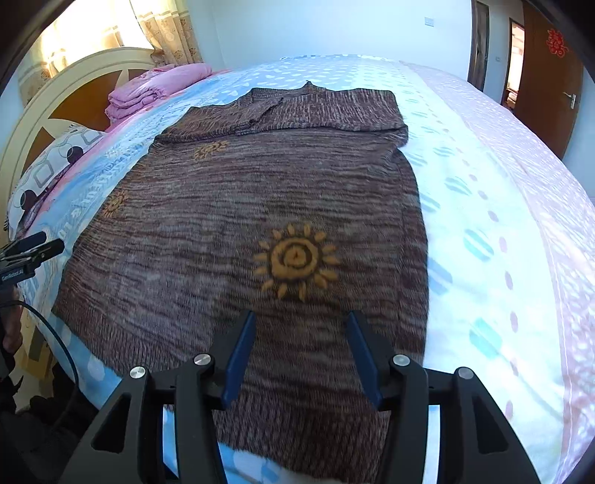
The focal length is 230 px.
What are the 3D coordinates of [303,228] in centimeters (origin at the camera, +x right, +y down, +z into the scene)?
(0.3, -2.0, 16.1)

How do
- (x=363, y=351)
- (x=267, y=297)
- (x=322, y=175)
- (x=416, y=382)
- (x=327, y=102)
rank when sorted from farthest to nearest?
(x=327, y=102) > (x=322, y=175) > (x=267, y=297) > (x=363, y=351) > (x=416, y=382)

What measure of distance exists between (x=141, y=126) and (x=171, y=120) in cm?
19.7

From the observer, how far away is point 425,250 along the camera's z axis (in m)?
0.14

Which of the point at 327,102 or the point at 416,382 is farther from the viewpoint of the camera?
the point at 327,102

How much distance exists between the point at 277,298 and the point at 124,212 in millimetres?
234

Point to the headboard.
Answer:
[74,93]

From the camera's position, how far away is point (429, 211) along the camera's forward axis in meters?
0.16

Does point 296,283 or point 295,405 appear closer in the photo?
point 295,405

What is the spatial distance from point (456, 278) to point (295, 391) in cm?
12.4

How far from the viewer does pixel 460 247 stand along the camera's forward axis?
13.9 cm

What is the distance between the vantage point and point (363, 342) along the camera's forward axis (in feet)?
0.28

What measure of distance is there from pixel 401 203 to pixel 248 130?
234mm

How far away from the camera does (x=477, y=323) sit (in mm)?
111

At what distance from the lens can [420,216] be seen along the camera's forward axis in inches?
6.13

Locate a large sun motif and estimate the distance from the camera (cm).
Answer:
(296,261), 14.6 cm

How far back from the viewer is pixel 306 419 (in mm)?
99

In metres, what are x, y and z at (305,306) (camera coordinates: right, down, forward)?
(0.003, 0.029, 0.130)

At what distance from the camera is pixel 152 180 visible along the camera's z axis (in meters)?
0.25
